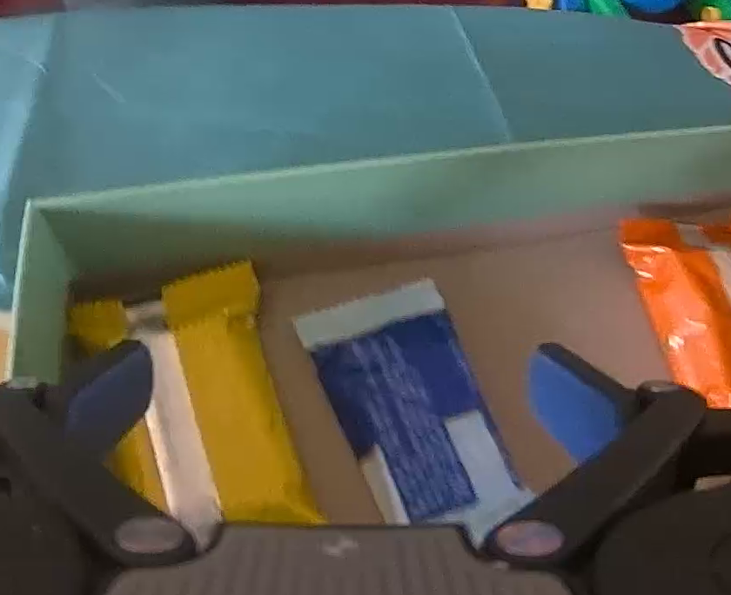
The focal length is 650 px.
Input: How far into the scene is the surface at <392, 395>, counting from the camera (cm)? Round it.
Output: 21
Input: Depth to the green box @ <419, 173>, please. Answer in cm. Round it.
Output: 21
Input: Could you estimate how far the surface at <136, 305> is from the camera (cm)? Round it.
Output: 21
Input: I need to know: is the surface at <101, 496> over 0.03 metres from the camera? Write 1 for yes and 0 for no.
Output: 1
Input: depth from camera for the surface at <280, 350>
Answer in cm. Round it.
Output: 23
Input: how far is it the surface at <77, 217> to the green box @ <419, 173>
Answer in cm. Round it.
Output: 11
